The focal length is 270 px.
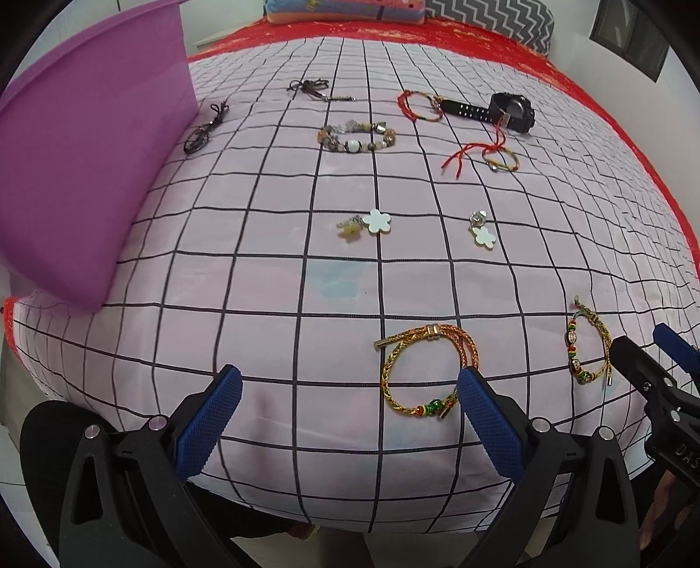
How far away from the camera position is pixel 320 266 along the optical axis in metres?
0.166

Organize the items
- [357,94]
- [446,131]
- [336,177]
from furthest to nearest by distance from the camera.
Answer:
1. [357,94]
2. [446,131]
3. [336,177]

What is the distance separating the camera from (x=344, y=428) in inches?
5.20

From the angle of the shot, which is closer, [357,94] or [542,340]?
[542,340]

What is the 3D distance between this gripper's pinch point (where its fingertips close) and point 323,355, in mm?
20

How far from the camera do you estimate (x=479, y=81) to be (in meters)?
0.345

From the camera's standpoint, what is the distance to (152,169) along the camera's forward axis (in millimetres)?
192

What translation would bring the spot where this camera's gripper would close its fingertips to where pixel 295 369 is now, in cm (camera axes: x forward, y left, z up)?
(1.1, 3.0, -0.8)

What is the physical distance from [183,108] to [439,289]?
0.343m

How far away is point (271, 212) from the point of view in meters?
0.182

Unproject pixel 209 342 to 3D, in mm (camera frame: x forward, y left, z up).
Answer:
(143, 84, -30)

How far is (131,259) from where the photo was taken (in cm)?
16.4

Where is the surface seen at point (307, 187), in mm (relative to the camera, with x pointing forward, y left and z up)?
(194, 33, 81)

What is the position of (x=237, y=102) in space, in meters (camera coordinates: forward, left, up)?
(0.260, 0.145, 0.245)

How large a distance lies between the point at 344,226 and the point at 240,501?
0.214 meters

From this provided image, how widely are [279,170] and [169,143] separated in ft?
0.511

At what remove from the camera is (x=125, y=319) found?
5.70 inches

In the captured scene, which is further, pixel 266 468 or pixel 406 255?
pixel 406 255

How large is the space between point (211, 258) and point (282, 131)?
15.3 cm

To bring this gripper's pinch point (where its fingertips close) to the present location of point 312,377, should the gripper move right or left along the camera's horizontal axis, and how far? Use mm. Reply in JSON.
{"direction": "left", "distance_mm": 20}

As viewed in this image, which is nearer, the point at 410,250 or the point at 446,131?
the point at 410,250

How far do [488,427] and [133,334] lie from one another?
0.692 feet

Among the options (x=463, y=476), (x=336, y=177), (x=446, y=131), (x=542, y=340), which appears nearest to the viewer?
(x=463, y=476)

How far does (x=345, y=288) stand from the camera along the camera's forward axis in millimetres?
161

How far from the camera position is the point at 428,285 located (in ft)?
0.533

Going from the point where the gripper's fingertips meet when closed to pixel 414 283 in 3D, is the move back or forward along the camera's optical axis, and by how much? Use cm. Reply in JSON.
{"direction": "forward", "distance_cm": 3.3}

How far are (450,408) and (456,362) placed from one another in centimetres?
2.7
